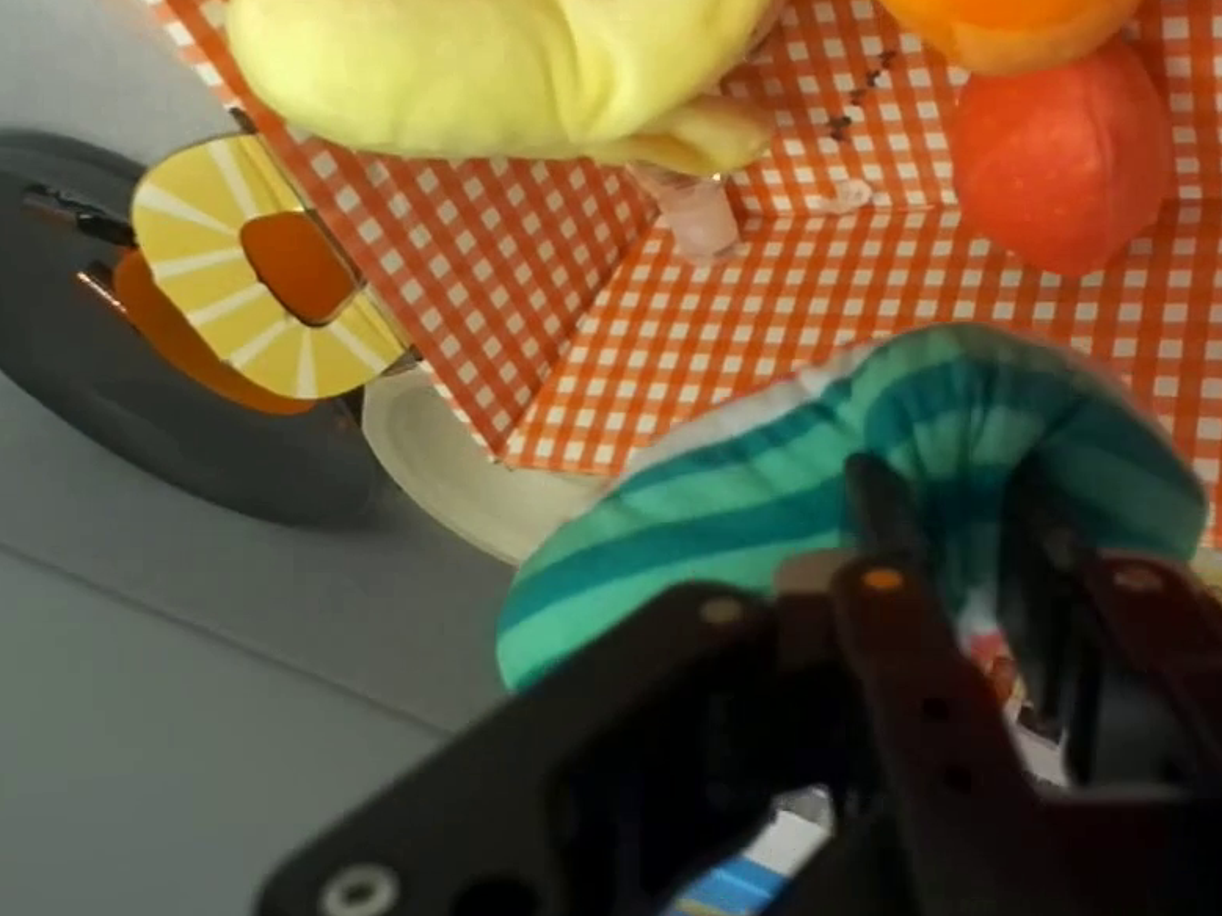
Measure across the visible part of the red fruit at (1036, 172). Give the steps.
Actual size ≈ 5.0 cm
Endpoints: (958, 193), (1170, 138)
Size in pixels = √((1170 - 958)² + (193 - 138)²) = 219 px
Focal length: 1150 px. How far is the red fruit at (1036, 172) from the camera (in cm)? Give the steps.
Depth = focal length · actual size / size in pixels = 1150 · 5.0 / 219 = 26.3 cm
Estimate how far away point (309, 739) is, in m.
0.57
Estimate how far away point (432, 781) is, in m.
0.10
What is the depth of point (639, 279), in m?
0.36
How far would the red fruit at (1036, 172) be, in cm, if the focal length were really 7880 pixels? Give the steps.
Depth = focal length · actual size / size in pixels = 7880 · 5.0 / 219 = 179.9 cm
